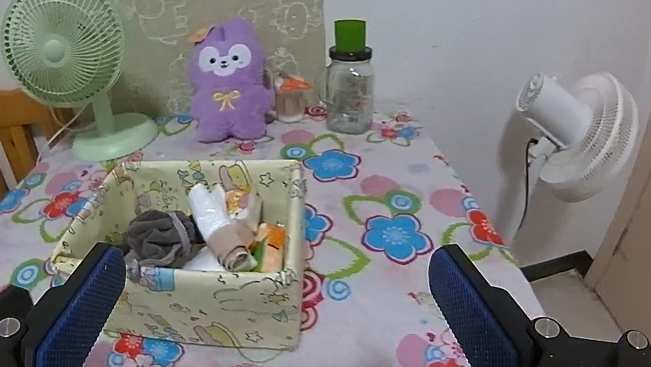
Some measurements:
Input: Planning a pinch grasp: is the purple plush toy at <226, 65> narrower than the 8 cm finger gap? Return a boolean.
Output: False
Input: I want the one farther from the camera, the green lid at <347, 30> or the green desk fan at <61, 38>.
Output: The green lid
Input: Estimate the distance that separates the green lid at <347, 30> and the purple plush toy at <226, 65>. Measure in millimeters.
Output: 209 mm
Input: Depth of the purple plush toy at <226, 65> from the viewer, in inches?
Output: 24.3 in
